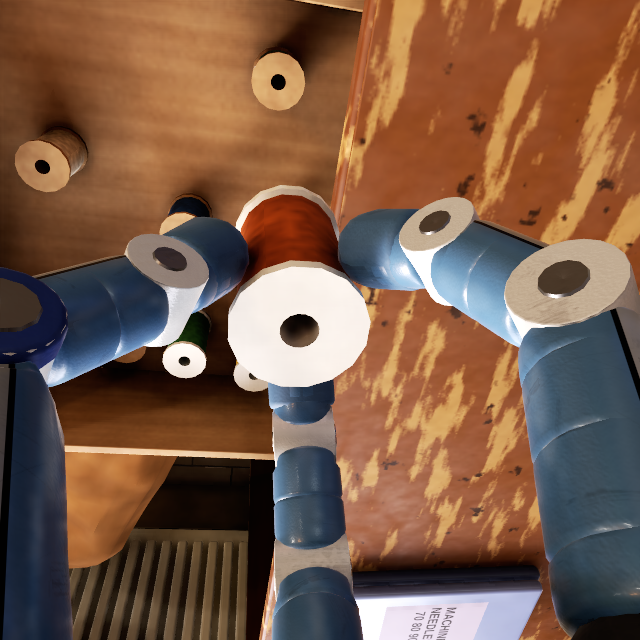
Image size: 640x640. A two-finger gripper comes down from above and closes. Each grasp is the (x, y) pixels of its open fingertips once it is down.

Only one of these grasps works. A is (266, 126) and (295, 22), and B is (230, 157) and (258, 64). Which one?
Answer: A

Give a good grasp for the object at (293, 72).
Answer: [[236, 83], [318, 67]]

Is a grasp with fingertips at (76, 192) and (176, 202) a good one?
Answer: No

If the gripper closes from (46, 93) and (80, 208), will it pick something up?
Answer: Yes

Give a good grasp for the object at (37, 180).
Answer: [[26, 118], [89, 187]]

